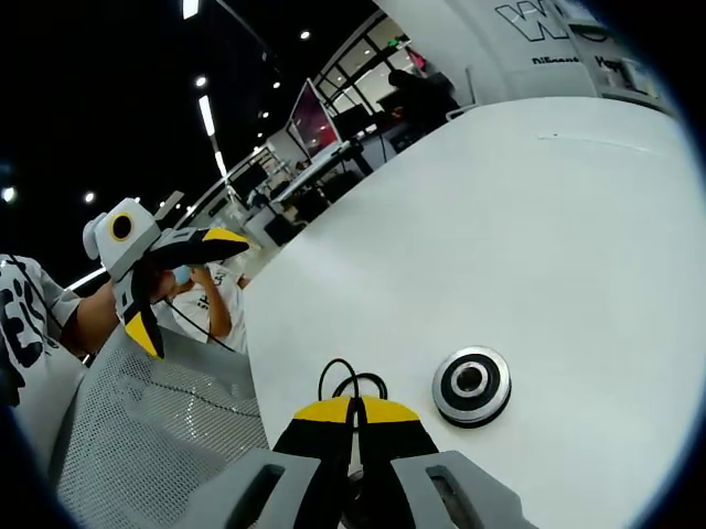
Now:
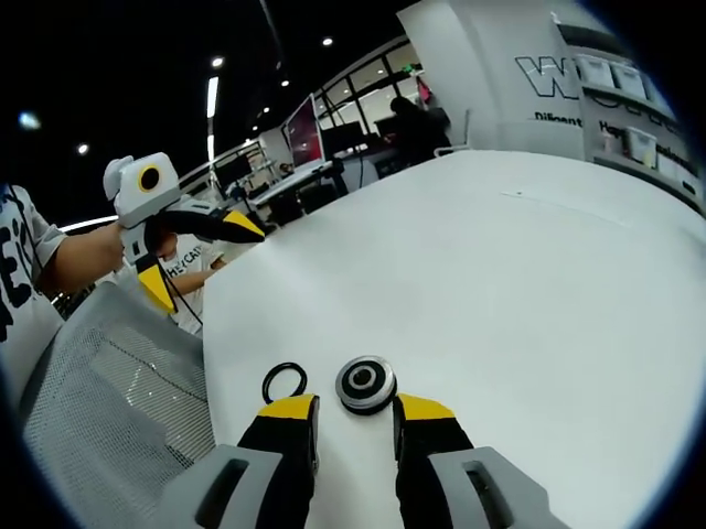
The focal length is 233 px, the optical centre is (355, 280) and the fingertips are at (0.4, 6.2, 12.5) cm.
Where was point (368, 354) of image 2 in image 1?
[462, 343]
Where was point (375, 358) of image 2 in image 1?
[479, 349]
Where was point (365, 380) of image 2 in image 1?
[474, 384]
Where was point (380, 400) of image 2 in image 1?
[496, 407]
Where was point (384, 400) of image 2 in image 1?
[501, 405]
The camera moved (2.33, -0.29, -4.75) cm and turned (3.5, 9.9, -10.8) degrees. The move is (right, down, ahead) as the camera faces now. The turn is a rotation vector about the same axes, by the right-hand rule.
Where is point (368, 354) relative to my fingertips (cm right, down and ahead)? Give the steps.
Same point in image 1: (462, 343)
Lens distortion: too large to triangulate
Estimated depth ≈ 18.9 cm
Right of the camera ≈ 1.2 cm
Down from the camera ≈ 6.2 cm
From the fingertips = (right, down, depth) - fingertips = (1.2, 6.2, 18.9) - (0.4, 6.2, 12.5) = (0.8, 0.0, 6.4) cm
Between the fingers? no
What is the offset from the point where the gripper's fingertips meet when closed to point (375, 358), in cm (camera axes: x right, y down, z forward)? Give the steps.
Same point in image 1: (479, 349)
Lens distortion: too large to triangulate
Estimated depth ≈ 16.0 cm
Right of the camera ≈ 1.5 cm
Down from the camera ≈ 5.6 cm
From the fingertips = (right, down, depth) - fingertips = (1.5, 5.6, 16.0) - (0.4, 6.2, 12.5) = (1.1, -0.6, 3.5) cm
Between the fingers? no
